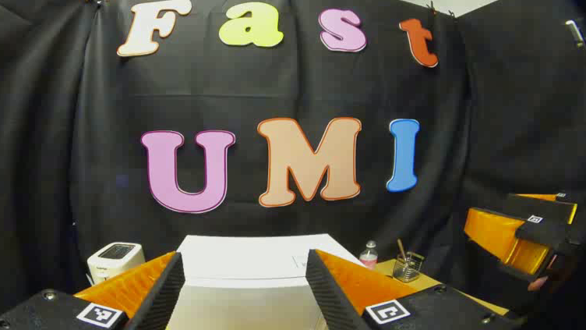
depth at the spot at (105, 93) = 0.639 meters
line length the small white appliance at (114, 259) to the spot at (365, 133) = 0.899 meters
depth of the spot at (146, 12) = 0.680 meters
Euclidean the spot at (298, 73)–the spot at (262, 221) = 0.564 meters
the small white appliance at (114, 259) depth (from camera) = 0.508 meters
